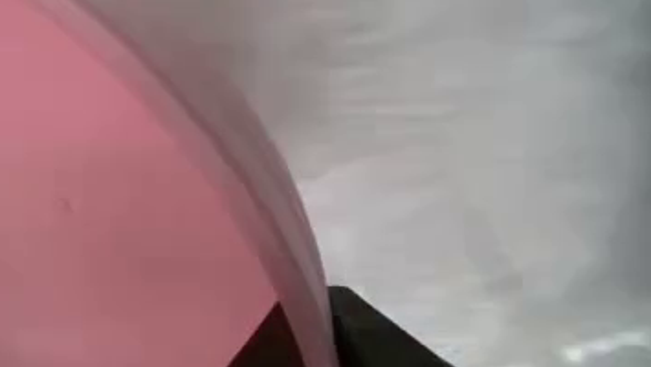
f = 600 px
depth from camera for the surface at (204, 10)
16.2 cm.
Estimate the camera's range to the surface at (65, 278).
Somewhere near 12.4 cm.
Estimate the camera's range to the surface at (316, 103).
Close to 17.5 cm.
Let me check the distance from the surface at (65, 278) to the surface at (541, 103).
About 13.9 cm.
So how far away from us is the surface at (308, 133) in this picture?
That's 17.8 cm.
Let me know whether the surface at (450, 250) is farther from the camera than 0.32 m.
No.
